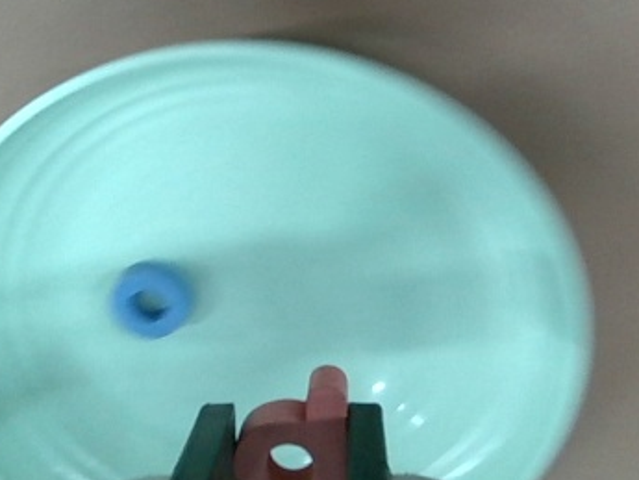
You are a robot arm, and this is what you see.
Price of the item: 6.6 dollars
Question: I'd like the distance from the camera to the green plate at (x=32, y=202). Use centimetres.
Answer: In this image, the depth of the green plate at (x=32, y=202) is roughly 21.1 cm.

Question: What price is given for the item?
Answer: The item's price is 6.6 dollars.

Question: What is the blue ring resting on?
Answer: A mint green plate

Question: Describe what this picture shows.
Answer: A gripper holds a reddish piece with a hole in it over a pale green plate that has a small blue ring on it.

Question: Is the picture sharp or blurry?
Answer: Somewhat blurry

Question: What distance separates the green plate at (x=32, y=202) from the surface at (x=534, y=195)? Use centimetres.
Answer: In the real scene, the green plate at (x=32, y=202) and the surface at (x=534, y=195) are separated by 14.3 cm, point to point.

